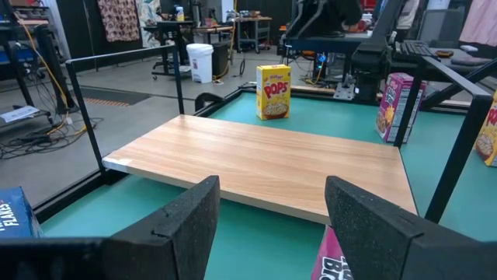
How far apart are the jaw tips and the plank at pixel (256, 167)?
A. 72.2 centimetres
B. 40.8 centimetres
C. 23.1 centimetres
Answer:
C. 23.1 centimetres
